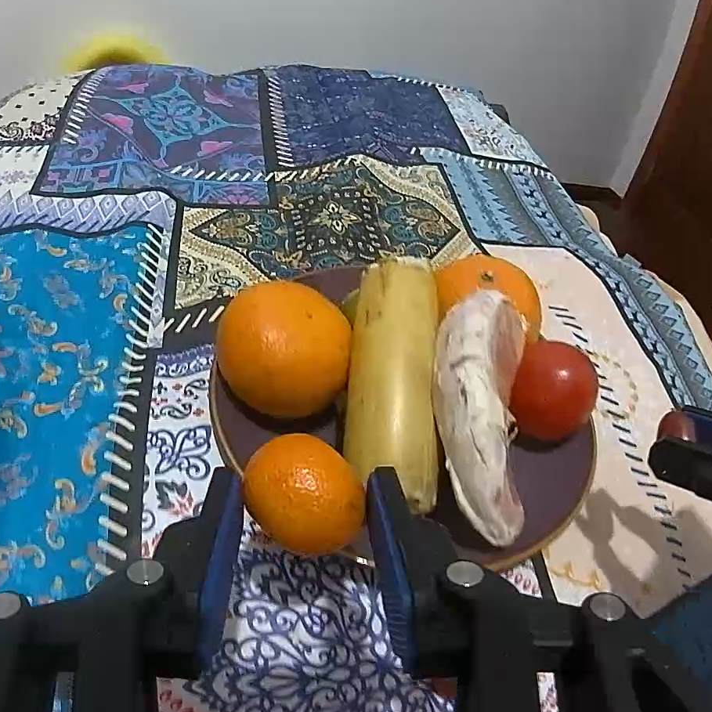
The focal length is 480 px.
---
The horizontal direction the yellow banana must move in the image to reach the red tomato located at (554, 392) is right.
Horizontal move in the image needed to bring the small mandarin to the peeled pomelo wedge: right.
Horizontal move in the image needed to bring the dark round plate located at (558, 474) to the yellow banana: left.
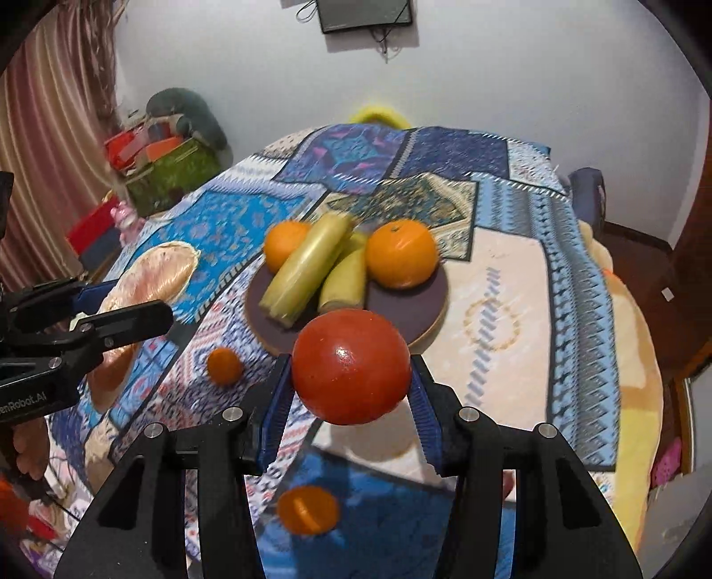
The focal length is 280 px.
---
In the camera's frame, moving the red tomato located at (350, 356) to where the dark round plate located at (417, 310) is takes 0.058 metres right, 0.008 metres up and 0.136 metres forward.
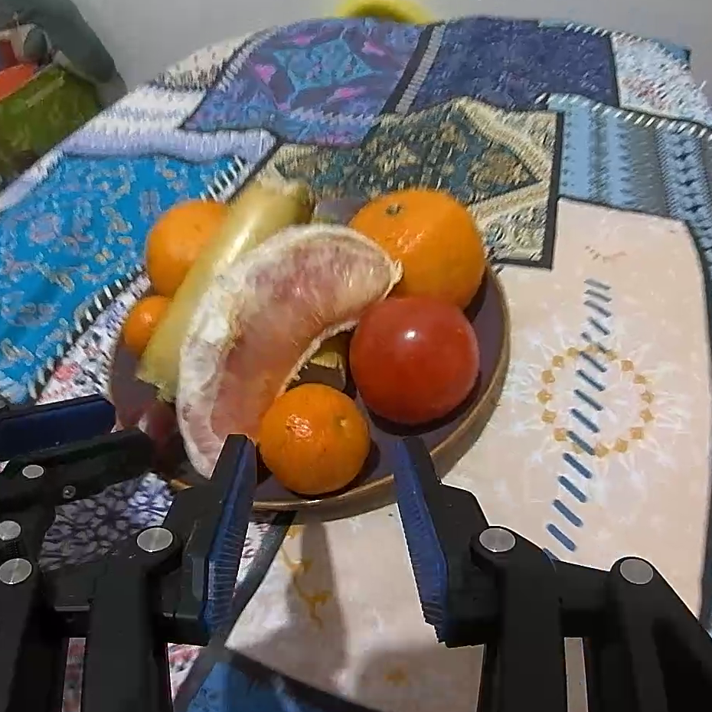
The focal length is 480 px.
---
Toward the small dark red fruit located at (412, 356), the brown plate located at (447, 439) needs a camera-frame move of 0.013 metres left, 0.029 metres up and 0.001 metres back.
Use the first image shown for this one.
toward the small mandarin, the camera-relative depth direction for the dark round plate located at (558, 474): closer
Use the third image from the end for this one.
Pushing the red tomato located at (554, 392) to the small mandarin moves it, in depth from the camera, closer
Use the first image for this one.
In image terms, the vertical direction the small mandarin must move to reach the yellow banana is up.
